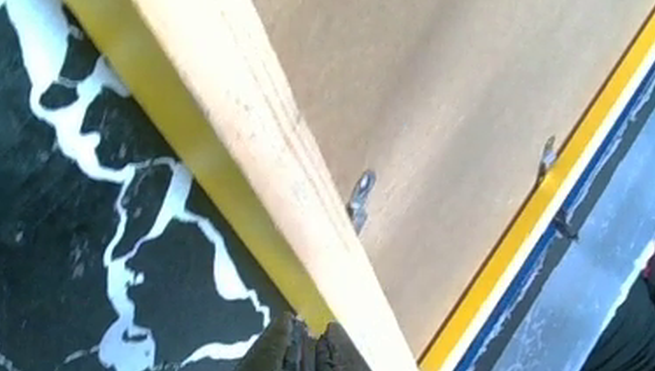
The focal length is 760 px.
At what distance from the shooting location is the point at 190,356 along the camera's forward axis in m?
0.169

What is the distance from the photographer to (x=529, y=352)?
20.64 inches

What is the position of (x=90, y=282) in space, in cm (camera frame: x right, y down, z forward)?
(-4.2, 1.7, 13.3)

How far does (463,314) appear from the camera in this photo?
11.07 inches

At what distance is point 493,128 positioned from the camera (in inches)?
9.44

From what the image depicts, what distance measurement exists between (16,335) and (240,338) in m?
0.070

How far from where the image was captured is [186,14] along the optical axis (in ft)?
0.322

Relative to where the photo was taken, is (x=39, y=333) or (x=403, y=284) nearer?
(x=39, y=333)

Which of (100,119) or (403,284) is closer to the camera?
(100,119)

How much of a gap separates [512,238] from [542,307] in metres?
0.201

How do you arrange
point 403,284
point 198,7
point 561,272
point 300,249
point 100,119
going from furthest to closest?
1. point 561,272
2. point 403,284
3. point 300,249
4. point 100,119
5. point 198,7

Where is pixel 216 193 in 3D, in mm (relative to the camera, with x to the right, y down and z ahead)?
(-22, 2, 148)

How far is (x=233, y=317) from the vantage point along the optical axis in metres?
0.177

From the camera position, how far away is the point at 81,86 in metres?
0.114

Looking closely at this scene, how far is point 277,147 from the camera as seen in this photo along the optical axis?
12.7 cm

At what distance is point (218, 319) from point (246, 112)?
72mm

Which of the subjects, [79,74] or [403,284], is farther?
[403,284]

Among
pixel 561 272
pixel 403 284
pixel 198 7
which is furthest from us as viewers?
pixel 561 272

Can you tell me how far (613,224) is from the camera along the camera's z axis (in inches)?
22.43

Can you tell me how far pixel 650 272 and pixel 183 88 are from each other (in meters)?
1.044

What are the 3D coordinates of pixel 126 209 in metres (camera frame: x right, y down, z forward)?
(-0.035, 0.004, 0.133)

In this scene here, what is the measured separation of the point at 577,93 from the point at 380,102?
15.2 centimetres
